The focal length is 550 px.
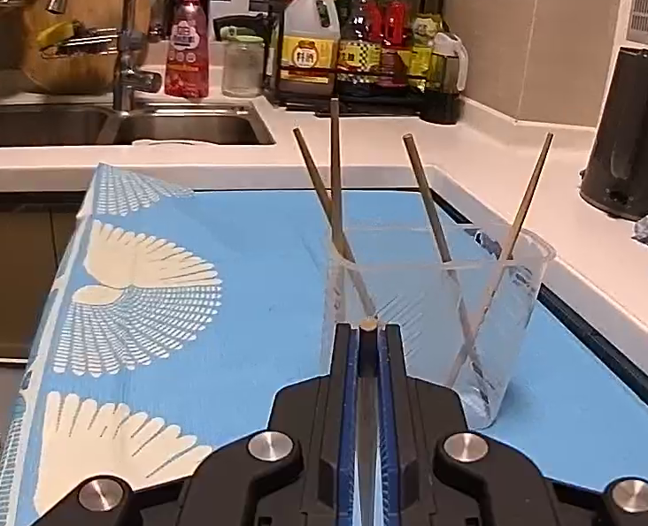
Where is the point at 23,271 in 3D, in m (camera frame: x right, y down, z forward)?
(-0.468, 0.025, 0.758)

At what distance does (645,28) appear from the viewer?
856 millimetres

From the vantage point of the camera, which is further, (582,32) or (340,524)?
(582,32)

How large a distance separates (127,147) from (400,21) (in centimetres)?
71.6

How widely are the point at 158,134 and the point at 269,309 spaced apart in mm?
703

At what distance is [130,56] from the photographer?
41.22 inches

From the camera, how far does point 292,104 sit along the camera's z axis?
1.139 m

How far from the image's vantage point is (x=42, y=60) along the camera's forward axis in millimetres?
1039

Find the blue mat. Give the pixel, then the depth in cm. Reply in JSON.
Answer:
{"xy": [192, 336], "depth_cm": 47.7}

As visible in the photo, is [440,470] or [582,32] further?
[582,32]

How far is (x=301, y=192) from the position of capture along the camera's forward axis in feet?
2.564

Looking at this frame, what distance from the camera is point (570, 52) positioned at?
93.3 cm

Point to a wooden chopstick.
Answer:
(366,424)

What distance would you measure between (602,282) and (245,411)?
383mm

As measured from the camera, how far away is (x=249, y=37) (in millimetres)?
1188

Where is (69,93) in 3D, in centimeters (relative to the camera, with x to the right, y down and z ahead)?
(-59.2, -37.1, 111.1)

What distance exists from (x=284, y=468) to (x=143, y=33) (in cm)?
114.1

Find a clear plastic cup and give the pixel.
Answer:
[489, 327]

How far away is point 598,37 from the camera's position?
930 mm

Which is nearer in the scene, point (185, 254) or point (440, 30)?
point (185, 254)
